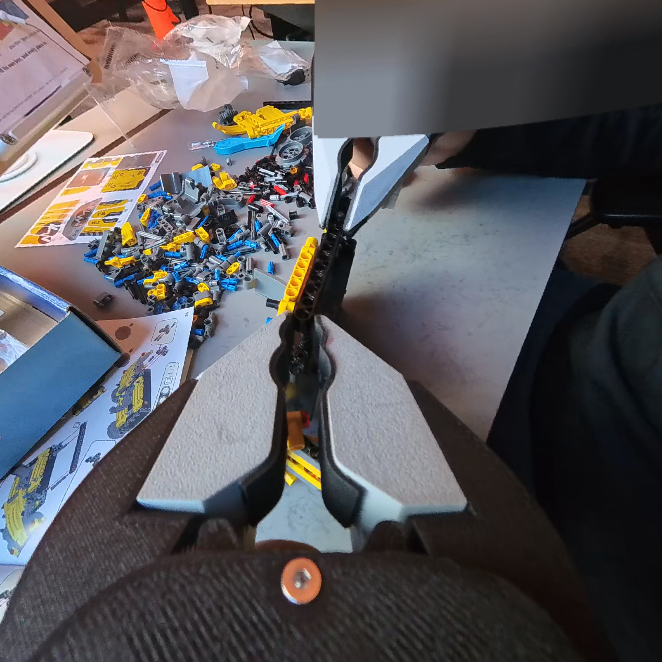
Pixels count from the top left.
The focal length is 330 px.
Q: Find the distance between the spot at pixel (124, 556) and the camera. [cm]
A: 5.1
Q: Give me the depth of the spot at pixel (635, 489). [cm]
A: 19.4
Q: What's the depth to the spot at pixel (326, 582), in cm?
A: 4.8
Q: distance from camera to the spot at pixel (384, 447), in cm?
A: 7.5
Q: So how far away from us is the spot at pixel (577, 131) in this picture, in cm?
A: 30.7
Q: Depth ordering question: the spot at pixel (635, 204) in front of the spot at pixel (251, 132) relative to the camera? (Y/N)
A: Y
